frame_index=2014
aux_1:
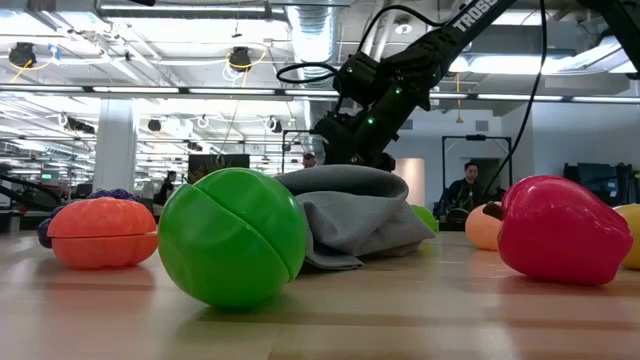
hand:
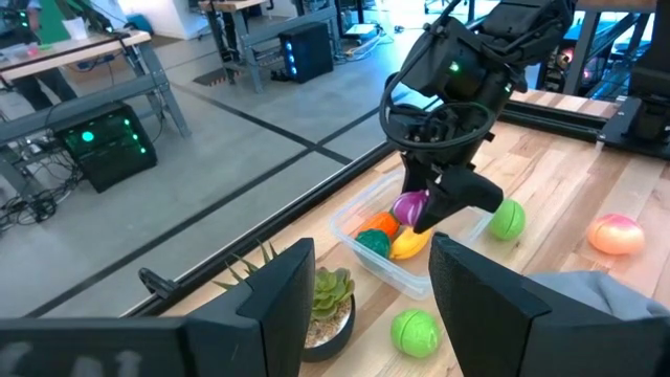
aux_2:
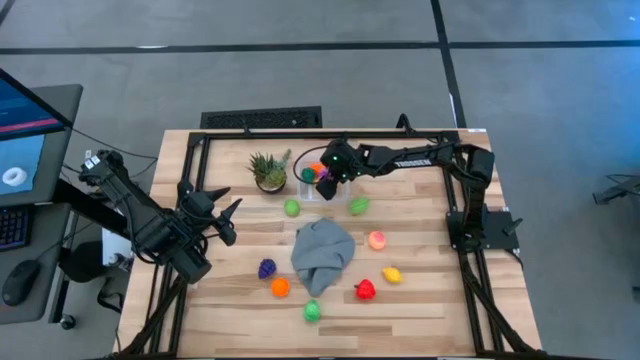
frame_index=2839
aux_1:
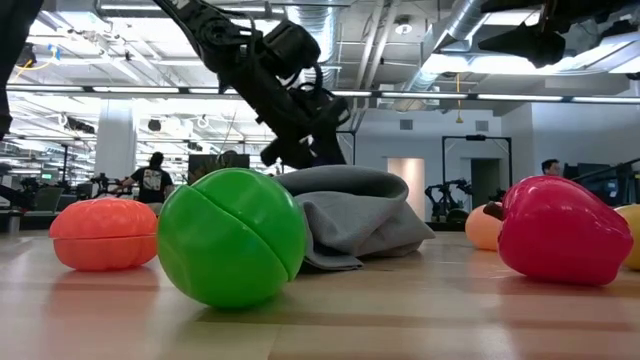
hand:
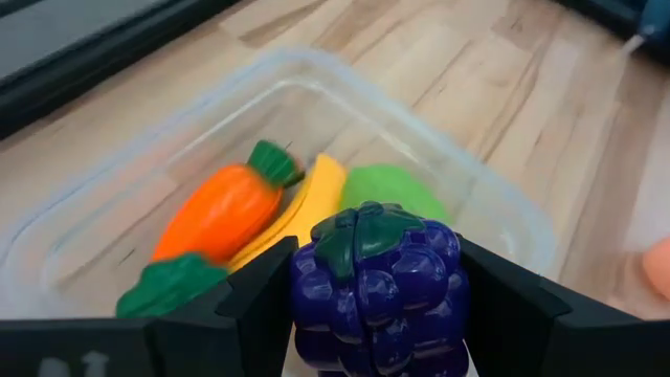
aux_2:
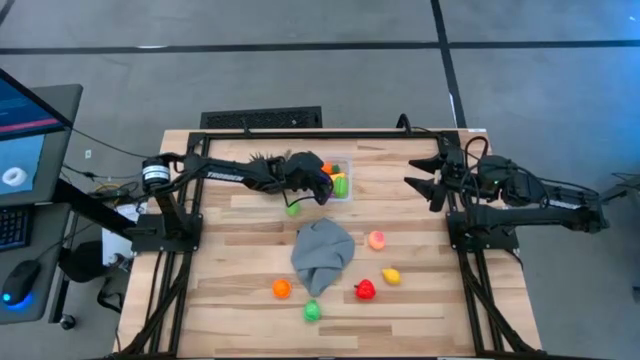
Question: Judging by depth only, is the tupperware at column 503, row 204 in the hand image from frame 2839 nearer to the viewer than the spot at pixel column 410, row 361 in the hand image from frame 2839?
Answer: No

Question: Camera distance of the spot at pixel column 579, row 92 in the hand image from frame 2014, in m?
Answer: 2.00

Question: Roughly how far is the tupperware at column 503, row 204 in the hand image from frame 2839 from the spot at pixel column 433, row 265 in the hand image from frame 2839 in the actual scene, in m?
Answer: 0.19

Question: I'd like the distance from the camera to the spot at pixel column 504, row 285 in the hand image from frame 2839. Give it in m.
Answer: 0.07

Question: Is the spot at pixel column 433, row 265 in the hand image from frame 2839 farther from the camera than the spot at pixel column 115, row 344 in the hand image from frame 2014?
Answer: Yes

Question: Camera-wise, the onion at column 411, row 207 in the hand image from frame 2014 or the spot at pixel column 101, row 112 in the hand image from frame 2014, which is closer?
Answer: onion at column 411, row 207 in the hand image from frame 2014

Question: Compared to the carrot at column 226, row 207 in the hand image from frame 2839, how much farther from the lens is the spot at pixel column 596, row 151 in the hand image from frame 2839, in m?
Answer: 0.12

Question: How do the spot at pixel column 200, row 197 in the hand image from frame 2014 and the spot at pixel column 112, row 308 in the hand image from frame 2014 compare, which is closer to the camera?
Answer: spot at pixel column 112, row 308 in the hand image from frame 2014

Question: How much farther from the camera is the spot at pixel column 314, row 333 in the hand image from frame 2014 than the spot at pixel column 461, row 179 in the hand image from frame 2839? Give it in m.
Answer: 0.10

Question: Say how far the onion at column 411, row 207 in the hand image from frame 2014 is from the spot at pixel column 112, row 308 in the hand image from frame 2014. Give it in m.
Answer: 1.68

